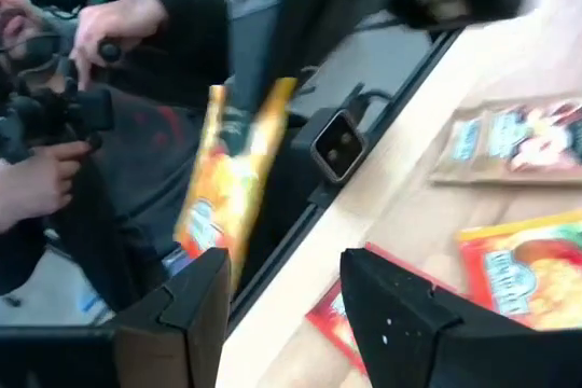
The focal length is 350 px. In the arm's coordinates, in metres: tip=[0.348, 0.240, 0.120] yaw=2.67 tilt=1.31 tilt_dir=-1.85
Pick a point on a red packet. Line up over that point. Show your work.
Red packet: pixel (528, 258)
Spot straight below the gripper: (410, 382)
Gap right in the picture ≈ 0.074 m
Gap up in the picture ≈ 0.039 m
Picture right, in the arm's axes = (cos(yaw), sin(yaw)) = (cos(2.67), sin(2.67)) = (-0.891, 0.454)
Picture up, in the arm's axes = (-sin(yaw), cos(yaw)) = (-0.454, -0.891)
Move = gap right · picture right + gap up · picture up = 0.074 · (-0.891, 0.454) + 0.039 · (-0.454, -0.891) = (-0.084, -0.001) m
Goal = tip + move = (0.348, 0.240) + (-0.084, -0.001) = (0.264, 0.239) m
Length of the move = √((-0.084)² + (-0.001)²) = 0.084 m
Already lined up (within 0.02 m)? 0.084 ≥ 0.02, so no
